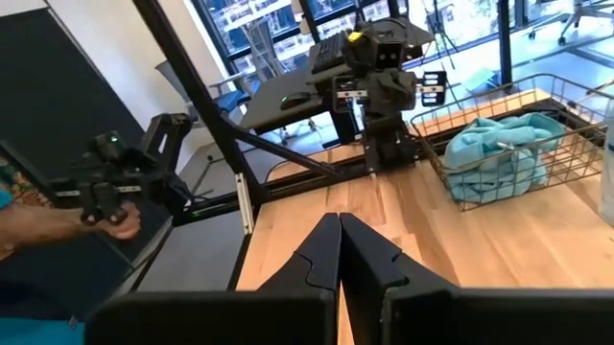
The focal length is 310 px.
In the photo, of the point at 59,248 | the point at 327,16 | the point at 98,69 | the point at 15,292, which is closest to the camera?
the point at 15,292

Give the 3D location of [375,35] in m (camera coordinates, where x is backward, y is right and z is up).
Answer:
(-0.509, 0.103, 0.224)

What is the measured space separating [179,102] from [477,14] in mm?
3339

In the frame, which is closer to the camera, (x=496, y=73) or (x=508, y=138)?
(x=508, y=138)

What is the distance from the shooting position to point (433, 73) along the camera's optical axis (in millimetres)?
502

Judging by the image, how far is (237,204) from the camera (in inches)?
33.73

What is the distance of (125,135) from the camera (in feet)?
7.968

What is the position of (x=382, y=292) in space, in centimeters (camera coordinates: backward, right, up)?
(-6.1, 1.4, -2.4)

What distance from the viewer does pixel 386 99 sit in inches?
18.75

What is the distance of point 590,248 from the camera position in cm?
43.0

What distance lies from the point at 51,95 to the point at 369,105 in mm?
2336

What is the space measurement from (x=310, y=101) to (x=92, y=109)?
189.3 cm

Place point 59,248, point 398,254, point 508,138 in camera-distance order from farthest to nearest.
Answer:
point 59,248, point 508,138, point 398,254

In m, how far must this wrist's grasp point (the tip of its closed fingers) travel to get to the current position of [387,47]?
0.450

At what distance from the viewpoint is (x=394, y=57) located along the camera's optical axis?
19.72 inches

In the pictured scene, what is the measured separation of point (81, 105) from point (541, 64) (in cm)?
365.3

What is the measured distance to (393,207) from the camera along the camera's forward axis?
0.644 meters

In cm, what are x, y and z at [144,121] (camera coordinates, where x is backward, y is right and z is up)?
(-300.1, -163.8, 49.7)

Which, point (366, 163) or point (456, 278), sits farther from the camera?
point (366, 163)

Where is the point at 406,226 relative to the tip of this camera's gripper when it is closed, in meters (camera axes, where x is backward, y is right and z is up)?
(-0.478, 0.166, -0.084)

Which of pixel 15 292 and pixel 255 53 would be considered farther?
pixel 255 53

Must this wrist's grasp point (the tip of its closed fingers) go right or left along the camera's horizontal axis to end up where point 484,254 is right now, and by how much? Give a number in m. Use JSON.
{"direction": "right", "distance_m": 0.257}

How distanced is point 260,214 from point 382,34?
50.7 cm

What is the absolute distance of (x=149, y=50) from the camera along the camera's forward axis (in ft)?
10.597

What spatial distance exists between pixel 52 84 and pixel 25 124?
33.5cm

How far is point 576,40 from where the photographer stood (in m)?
2.776

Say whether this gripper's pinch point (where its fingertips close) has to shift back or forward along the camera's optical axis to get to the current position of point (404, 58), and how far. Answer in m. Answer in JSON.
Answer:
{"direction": "forward", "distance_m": 0.399}
